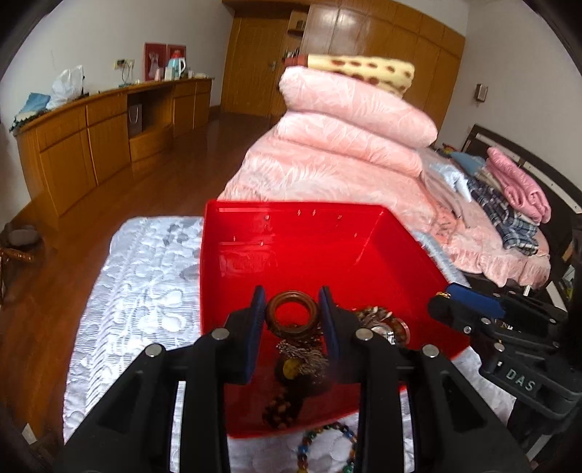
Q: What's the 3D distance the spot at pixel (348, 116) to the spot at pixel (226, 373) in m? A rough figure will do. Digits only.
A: 0.86
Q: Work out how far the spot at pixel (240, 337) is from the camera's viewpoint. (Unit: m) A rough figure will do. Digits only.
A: 0.08
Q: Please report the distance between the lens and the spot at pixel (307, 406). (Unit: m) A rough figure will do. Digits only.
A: 0.15
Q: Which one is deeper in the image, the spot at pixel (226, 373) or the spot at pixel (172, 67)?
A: spot at pixel (172, 67)
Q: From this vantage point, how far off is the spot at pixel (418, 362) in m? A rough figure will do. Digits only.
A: 0.06
